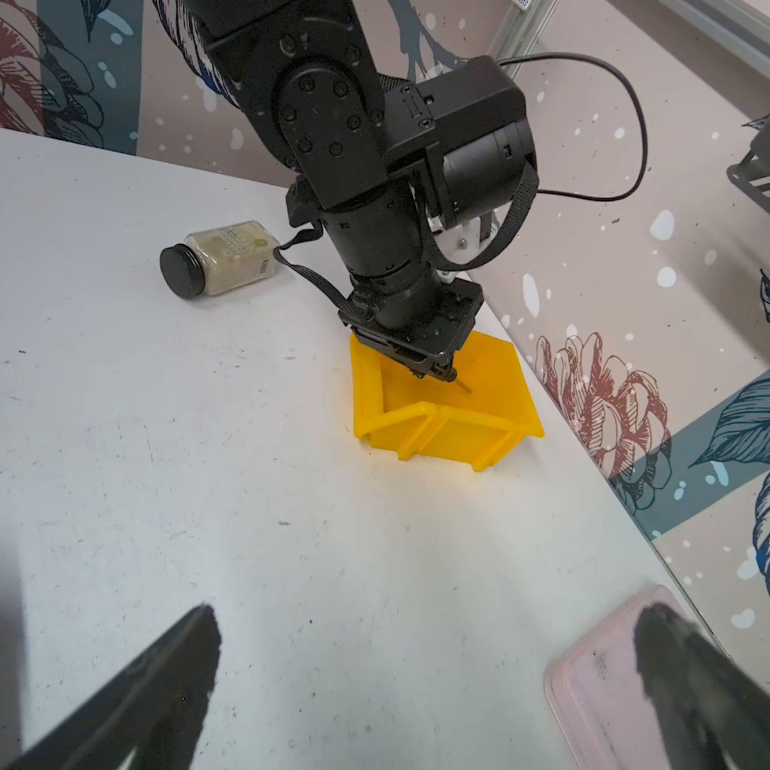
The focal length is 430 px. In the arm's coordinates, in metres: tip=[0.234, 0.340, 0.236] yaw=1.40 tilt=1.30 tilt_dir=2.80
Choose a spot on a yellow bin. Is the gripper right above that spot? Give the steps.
Yellow bin: pixel (414, 415)
Going straight down, the gripper lands at: (209, 755)
Offset right in the picture ≈ 0.082 m
Offset up in the picture ≈ 0.207 m
Picture right, in the arm's axes = (cos(yaw), sin(yaw)) = (cos(1.40), sin(1.40)) = (0.170, 0.985)
Picture up, in the arm's axes = (-sin(yaw), cos(yaw)) = (-0.985, 0.170)
Move = offset right × picture right + offset up × picture up = 0.082 × (0.170, 0.985) + 0.207 × (-0.985, 0.170) = (-0.190, 0.116) m
Goal = tip + move = (0.234, 0.340) + (-0.190, 0.116) = (0.044, 0.456) m
Distance to move = √((-0.190)² + 0.116²) = 0.223 m
Lined up (within 0.02 m)? 0.223 ≥ 0.02, so no
